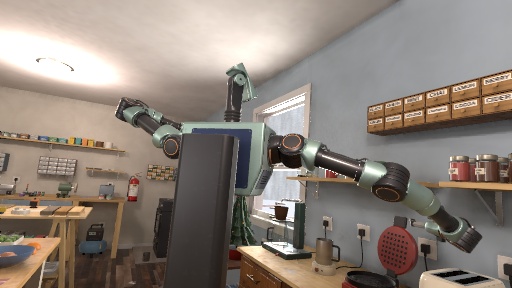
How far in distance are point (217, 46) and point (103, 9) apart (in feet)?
2.794

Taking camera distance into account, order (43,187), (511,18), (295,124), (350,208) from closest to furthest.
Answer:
(511,18) → (350,208) → (43,187) → (295,124)

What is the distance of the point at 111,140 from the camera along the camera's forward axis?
4536 millimetres

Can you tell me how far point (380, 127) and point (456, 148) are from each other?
1.108 ft

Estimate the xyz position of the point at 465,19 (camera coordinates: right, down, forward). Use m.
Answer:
(0.967, -0.575, 1.208)

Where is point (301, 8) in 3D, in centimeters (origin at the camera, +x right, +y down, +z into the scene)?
(29.1, -86.7, 167.4)

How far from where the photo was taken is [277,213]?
5.763 ft

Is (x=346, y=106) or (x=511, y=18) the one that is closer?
(x=511, y=18)

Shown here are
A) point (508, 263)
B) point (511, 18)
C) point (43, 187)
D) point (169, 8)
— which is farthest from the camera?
point (43, 187)

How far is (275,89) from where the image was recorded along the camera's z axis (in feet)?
8.926

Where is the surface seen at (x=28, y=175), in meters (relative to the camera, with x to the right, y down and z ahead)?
(-3.462, 0.479, 3.982)

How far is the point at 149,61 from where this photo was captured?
2.646 metres

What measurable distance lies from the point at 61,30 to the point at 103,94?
6.204 ft

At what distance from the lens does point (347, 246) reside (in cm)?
163.0

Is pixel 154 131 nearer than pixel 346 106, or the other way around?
pixel 154 131

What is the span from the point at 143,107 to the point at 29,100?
13.905 feet

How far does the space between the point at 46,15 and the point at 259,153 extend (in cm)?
219.4

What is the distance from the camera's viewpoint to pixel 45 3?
1832 mm

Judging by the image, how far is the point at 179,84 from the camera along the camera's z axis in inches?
127.71

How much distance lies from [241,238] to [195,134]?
1747 mm

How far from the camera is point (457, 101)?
1076mm

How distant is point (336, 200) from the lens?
1.762m

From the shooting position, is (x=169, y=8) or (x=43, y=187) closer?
(x=169, y=8)
